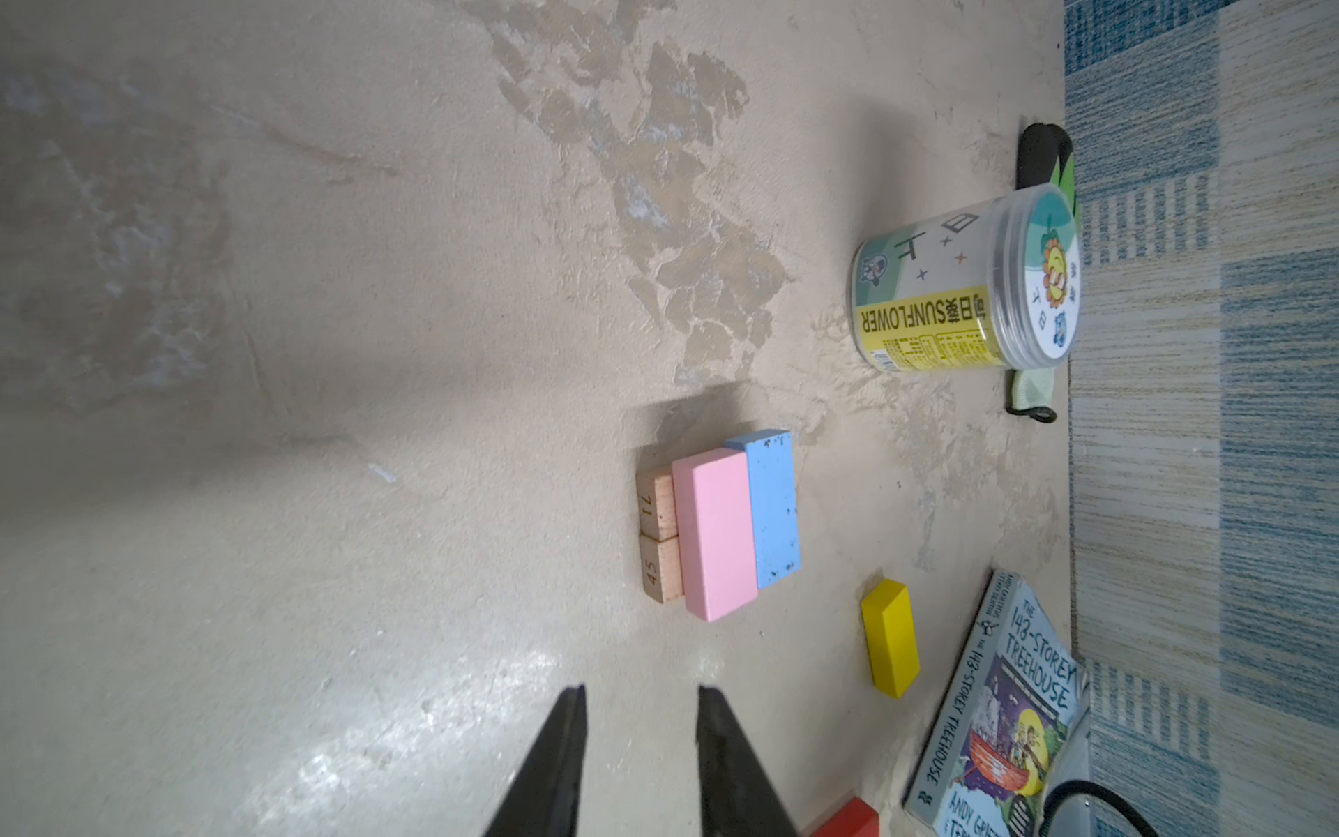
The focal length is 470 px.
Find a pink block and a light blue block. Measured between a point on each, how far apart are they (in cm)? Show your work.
Pink block: pixel (713, 507), depth ≈ 18.7 cm
Light blue block: pixel (764, 446), depth ≈ 20.3 cm
Difference across the image ≈ 3.3 cm
Depth difference = 20.3 − 18.7 = 1.6 cm
Total distance = √(difference across the image² + depth difference²) = √(3.3² + 1.6²) = 3.7 cm
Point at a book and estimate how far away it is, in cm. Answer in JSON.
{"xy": [1011, 704], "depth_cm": 37.1}
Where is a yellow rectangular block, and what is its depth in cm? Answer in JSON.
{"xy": [890, 626], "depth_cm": 28.9}
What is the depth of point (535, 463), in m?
0.18
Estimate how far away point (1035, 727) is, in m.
0.39
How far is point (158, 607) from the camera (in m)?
0.12
